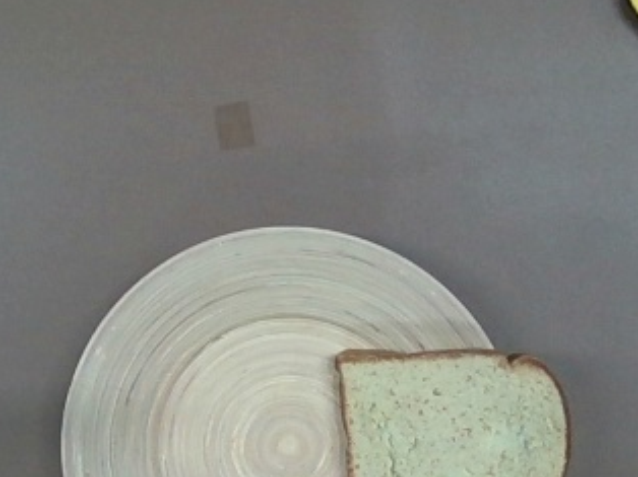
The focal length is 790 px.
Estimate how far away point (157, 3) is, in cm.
52.1
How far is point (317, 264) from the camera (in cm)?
51.7
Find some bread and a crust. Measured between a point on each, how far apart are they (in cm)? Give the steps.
Bread: at (456, 431), depth ≈ 50.0 cm
Crust: at (511, 360), depth ≈ 48.4 cm
Offset in the image plane ≈ 5.4 cm
Depth offset = 50.0 - 48.4 = 1.6 cm
Straight-line distance = sqrt(offset in the image plane^2 + depth offset^2) = sqrt(5.4^2 + 1.6^2) = 5.6 cm
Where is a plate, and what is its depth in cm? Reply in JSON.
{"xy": [202, 439], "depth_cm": 54.4}
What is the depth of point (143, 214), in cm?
54.1
